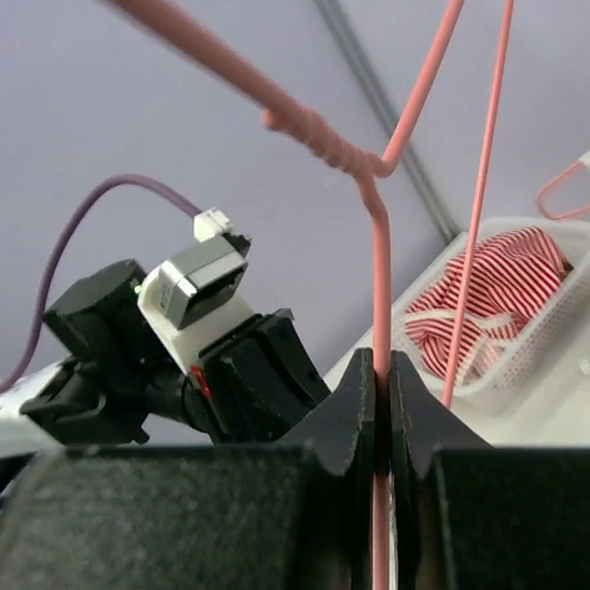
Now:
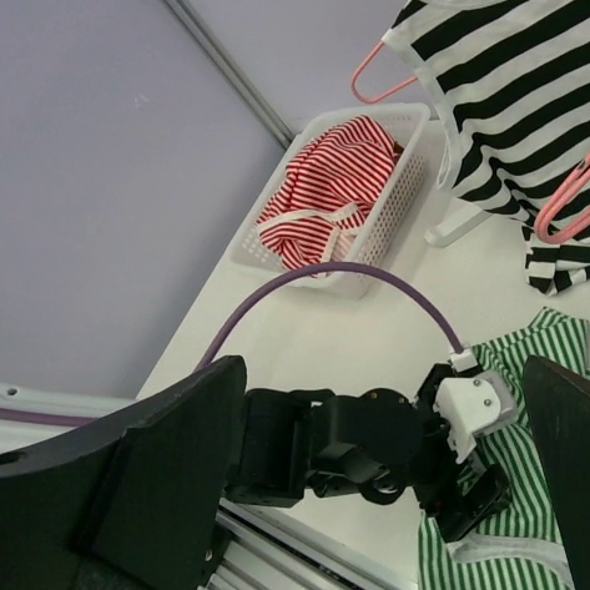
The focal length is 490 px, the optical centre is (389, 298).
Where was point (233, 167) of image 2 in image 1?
[395, 253]
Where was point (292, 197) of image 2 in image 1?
[446, 295]
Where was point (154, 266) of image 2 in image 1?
[301, 330]
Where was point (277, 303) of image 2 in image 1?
hidden
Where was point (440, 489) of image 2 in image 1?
out of view
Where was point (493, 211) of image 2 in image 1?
out of view
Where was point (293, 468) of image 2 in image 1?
moved
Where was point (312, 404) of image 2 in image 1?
moved
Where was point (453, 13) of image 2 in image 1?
out of view
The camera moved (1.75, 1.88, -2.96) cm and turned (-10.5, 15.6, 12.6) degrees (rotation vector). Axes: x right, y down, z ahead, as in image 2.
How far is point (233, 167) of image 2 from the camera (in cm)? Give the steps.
Same point in image 1: (395, 253)
Lens distortion: small
Corrected for the turn = (395, 253) rotated by (10.5, -15.6, -12.6) degrees = (236, 172)
Shift in y = 172 − 167 = 5 px, too small to triangulate
Depth by eye ≈ 103.8 cm
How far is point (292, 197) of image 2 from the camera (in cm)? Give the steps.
Same point in image 1: (446, 295)
Lens distortion: small
Corrected for the turn = (446, 295) rotated by (10.5, -15.6, -12.6) degrees = (300, 206)
Shift in y = 206 − 197 = 9 px, too small to triangulate
Depth by eye ≈ 73.2 cm
